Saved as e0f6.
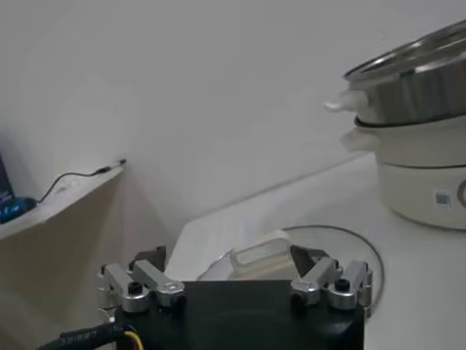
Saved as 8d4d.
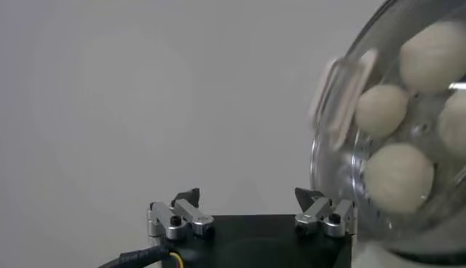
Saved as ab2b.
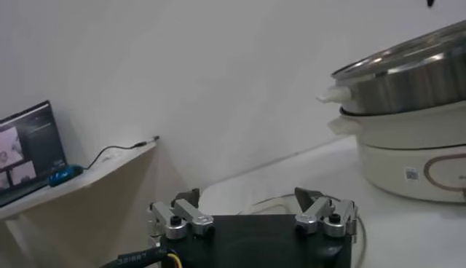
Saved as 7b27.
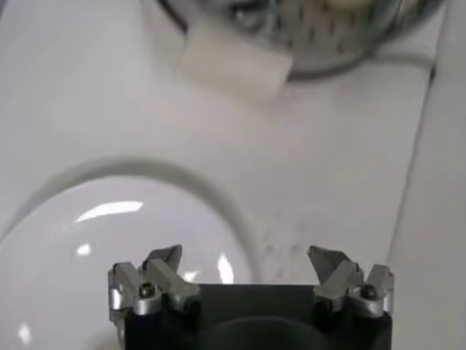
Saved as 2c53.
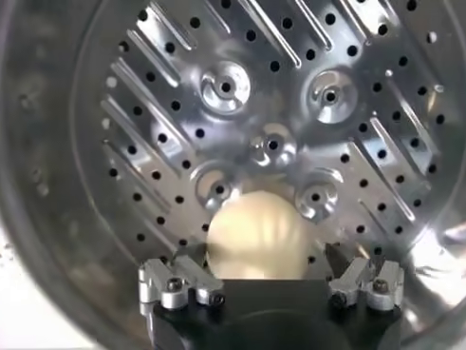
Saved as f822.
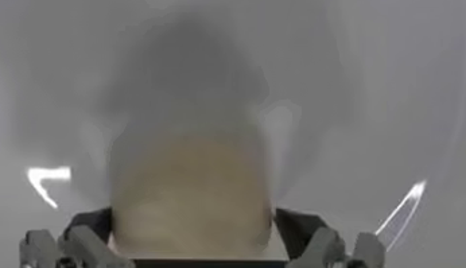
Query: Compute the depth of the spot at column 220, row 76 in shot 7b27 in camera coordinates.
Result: approx. 267 mm
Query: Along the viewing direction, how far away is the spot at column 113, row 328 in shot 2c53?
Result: approx. 190 mm
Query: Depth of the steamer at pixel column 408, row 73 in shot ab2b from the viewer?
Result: approx. 297 mm
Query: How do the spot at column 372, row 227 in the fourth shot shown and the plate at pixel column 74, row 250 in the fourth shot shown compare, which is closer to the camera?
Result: the plate at pixel column 74, row 250 in the fourth shot shown
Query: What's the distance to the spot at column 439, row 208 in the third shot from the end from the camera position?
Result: approx. 452 mm
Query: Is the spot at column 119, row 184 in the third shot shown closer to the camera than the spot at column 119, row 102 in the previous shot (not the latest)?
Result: no
